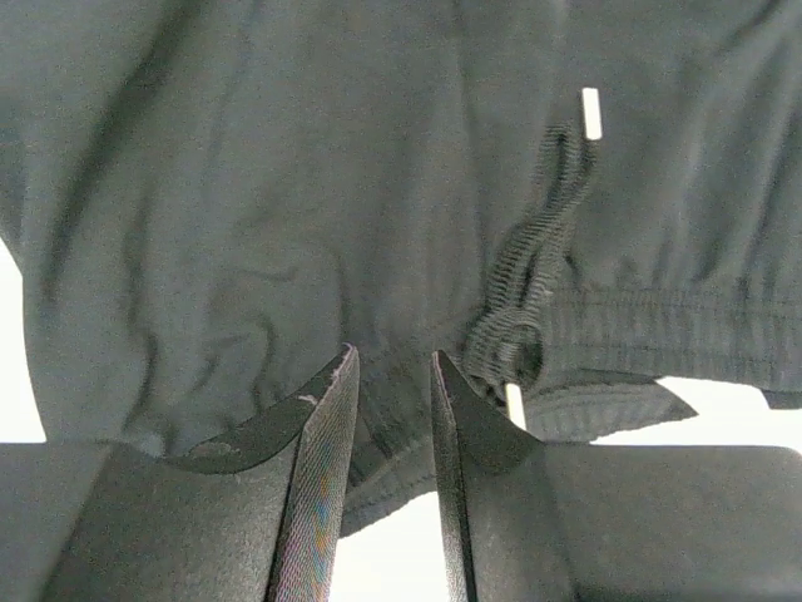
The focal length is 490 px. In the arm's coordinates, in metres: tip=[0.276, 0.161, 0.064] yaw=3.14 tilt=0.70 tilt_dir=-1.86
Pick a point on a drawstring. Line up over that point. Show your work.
Drawstring: at (533, 276)
Spot straight below the gripper: (369, 319)
Gap right in the image ≈ 0.070 m
Gap up in the image ≈ 0.015 m
Image right, in the arm's axes = (cos(yaw), sin(yaw)) = (cos(3.14), sin(3.14)) = (-1.000, 0.002)
Image up, in the arm's axes = (-sin(yaw), cos(yaw)) = (-0.002, -1.000)
Move = gap right × image right + gap up × image up = 0.070 × (-1.000, 0.002) + 0.015 × (-0.002, -1.000) = (-0.070, -0.015) m
Goal = tip + move = (0.276, 0.161) + (-0.070, -0.015) = (0.206, 0.146) m
Distance to move = √((-0.070)² + (-0.015)²) = 0.072 m
Lined up to begin with (within 0.02 m)? 0.072 ≥ 0.02, so no
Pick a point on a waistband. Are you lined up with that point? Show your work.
Waistband: at (677, 332)
Spot straight below the gripper: (369, 319)
Gap right in the image ≈ 0.146 m
Gap up in the image ≈ -0.015 m
Image right, in the arm's axes = (cos(yaw), sin(yaw)) = (cos(3.14), sin(3.14)) = (-1.000, 0.002)
Image up, in the arm's axes = (-sin(yaw), cos(yaw)) = (-0.002, -1.000)
Move = gap right × image right + gap up × image up = 0.146 × (-1.000, 0.002) + (-0.015) × (-0.002, -1.000) = (-0.146, 0.015) m
Goal = tip + move = (0.276, 0.161) + (-0.146, 0.015) = (0.130, 0.176) m
Distance to move = √((-0.146)² + 0.015²) = 0.147 m
Lined up (within 0.02 m)? 0.147 ≥ 0.02, so no
